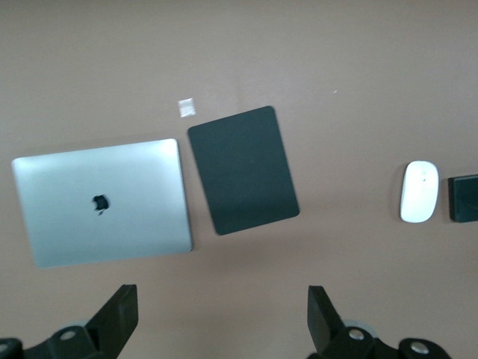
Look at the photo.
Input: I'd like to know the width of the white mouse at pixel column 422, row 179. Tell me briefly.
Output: It measures about 6.3 cm.
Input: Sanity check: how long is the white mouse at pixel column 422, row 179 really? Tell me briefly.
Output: around 11.1 cm
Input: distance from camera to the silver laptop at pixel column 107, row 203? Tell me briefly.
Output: It's roughly 53.0 cm from the lens.
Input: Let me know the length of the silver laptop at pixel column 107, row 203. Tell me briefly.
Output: Looks like 30.7 cm.
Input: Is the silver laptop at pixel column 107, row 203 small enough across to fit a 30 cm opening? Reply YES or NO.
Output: YES
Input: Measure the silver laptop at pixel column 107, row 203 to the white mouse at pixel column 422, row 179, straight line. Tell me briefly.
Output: The distance is about 56.9 cm.
